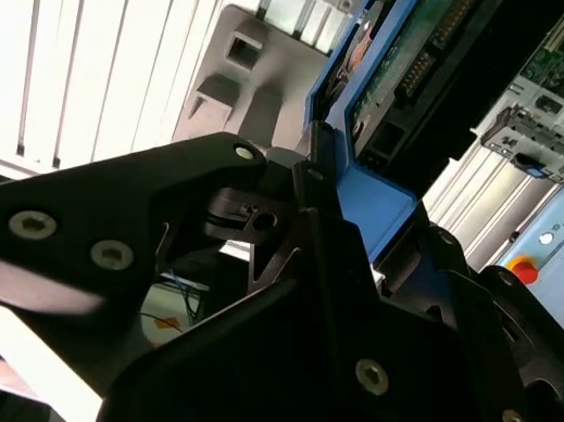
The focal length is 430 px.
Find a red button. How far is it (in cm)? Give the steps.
Pixel: (525, 270)
Opposite edges: (517, 262), (535, 280)
Span in pixels = √((535 − 517)² + (280 − 262)²) = 25 px
Actual span ≈ 3.0 cm
Depth = focal length × actual span / span in pixels = 430 × 3.0 / 25 = 51.6 cm
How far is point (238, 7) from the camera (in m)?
0.413
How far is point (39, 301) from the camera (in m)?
0.063
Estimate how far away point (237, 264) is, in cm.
148.6
